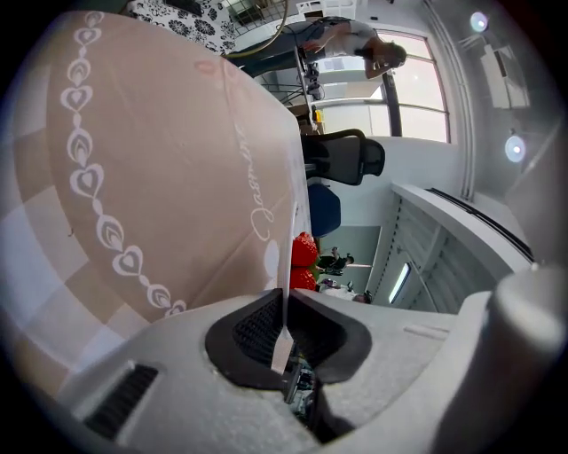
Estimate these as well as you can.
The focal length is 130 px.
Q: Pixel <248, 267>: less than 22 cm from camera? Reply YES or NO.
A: YES
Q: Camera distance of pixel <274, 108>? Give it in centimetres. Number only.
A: 22.9
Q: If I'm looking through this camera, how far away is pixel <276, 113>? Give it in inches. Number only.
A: 9.4
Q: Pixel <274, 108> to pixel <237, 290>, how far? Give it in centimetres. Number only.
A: 33.5
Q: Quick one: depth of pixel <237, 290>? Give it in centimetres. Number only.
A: 14.1
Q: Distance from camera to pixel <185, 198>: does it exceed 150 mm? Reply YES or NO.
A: NO
